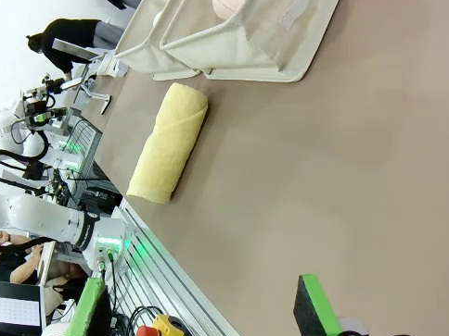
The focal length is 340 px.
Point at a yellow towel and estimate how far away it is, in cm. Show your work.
Location: (167, 144)
Opposite edges: (147, 200), (193, 88)
Apparent size = sqrt((193 - 147)^2 + (200 - 88)^2) = 121 px
Real size: about 21.1 cm
Depth = focal length * real size / apparent size = 340 * 21.1 / 121 = 59.3 cm
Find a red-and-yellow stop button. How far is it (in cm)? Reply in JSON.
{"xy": [158, 334], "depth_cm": 66.1}
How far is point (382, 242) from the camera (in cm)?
28.0
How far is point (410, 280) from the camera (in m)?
0.248
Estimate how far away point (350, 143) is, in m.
0.339
